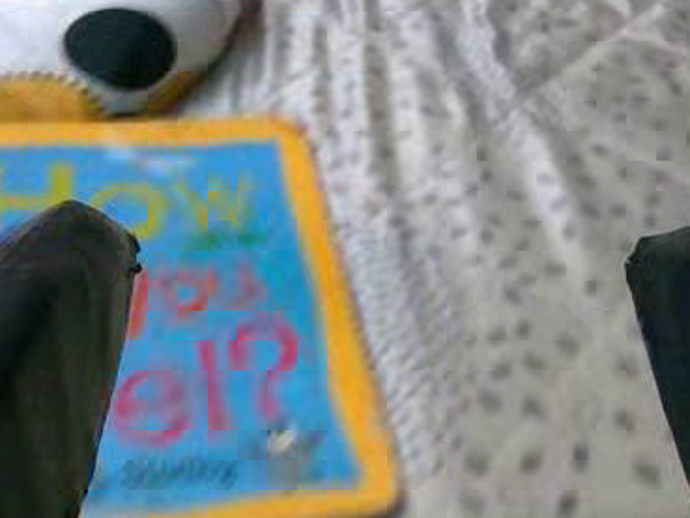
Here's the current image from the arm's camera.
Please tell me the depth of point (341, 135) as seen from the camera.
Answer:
About 35.3 cm
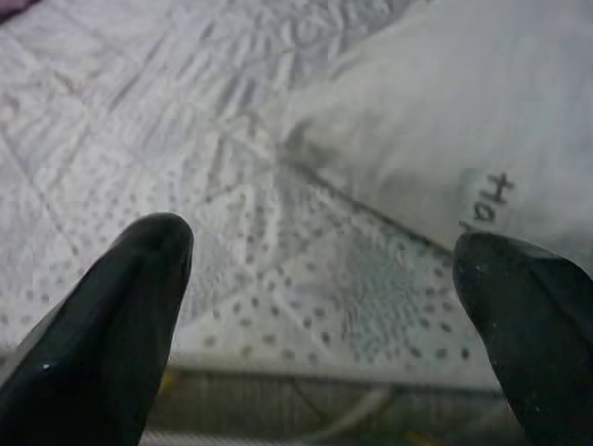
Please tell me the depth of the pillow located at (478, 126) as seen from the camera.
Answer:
About 26.6 cm
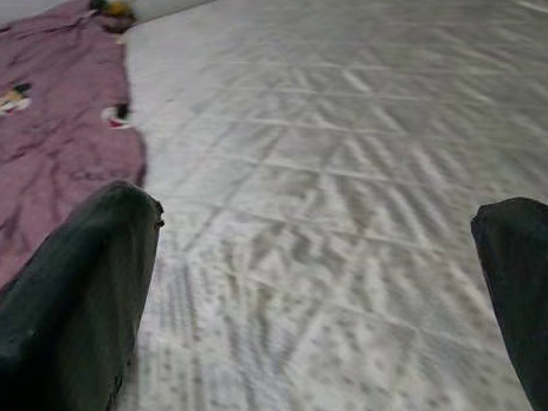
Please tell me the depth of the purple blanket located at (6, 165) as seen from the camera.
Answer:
About 80.9 cm
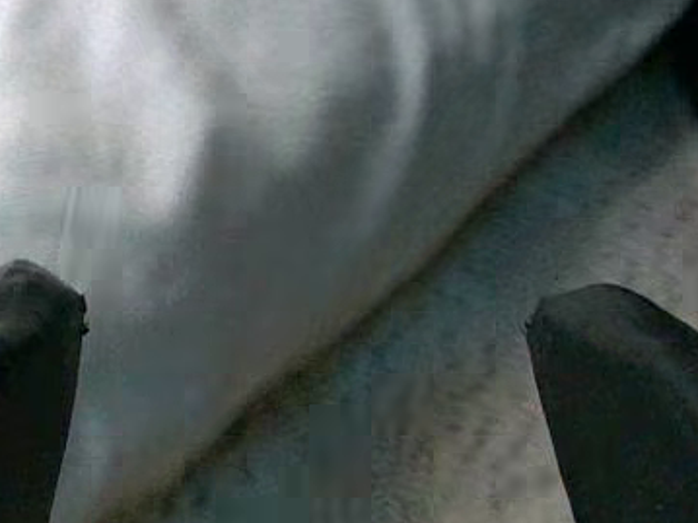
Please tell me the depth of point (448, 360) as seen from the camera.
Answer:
About 38.3 cm
